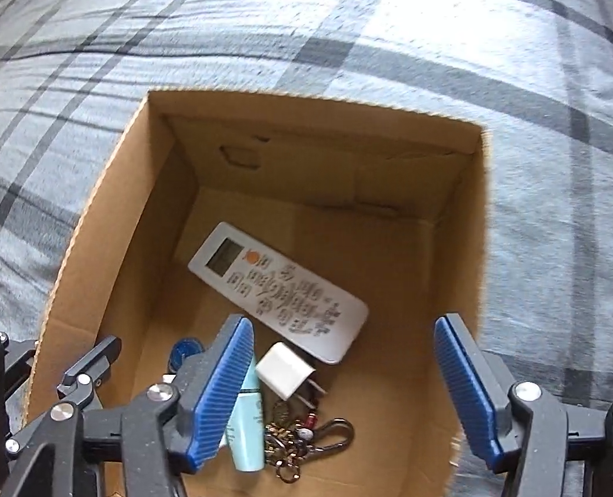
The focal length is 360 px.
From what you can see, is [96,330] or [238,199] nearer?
[96,330]

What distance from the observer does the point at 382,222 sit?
0.276 meters

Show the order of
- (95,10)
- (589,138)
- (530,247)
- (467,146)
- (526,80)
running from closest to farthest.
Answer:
(467,146)
(530,247)
(589,138)
(526,80)
(95,10)

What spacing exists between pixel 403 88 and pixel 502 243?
0.190 meters

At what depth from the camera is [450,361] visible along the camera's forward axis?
0.323 ft

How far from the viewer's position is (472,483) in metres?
0.197

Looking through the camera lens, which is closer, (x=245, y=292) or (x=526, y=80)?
(x=245, y=292)

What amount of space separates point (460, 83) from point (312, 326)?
0.301 meters

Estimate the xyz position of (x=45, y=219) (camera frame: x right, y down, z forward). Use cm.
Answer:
(-28.6, -2.6, 32.0)

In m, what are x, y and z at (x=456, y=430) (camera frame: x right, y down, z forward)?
(0.060, 0.077, 0.128)

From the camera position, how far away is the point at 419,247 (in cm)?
26.5

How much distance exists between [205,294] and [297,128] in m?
0.144

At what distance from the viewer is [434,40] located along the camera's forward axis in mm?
371

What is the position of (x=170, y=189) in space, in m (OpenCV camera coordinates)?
(-0.104, -0.043, 0.261)

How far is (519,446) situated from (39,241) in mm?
414

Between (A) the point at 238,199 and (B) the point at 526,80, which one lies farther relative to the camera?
(B) the point at 526,80

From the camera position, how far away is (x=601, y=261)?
0.245m

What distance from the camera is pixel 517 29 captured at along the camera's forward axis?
378mm

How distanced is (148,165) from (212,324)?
0.403 feet

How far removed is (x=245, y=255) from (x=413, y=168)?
13.3cm

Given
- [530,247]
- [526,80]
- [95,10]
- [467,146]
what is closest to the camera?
[467,146]

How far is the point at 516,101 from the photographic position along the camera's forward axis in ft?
1.066

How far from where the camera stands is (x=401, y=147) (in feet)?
0.657
